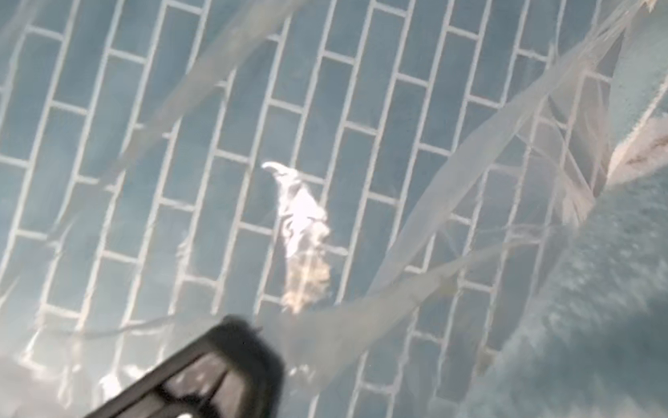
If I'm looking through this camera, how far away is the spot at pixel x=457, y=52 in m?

0.588 metres.

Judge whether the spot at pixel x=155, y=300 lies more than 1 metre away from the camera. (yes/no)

No.

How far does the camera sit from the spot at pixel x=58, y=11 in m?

0.636 metres.

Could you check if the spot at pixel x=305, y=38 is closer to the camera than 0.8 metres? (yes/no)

Yes.

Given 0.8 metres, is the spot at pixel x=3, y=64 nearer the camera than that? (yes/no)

Yes.

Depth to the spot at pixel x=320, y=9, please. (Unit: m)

0.607 metres.

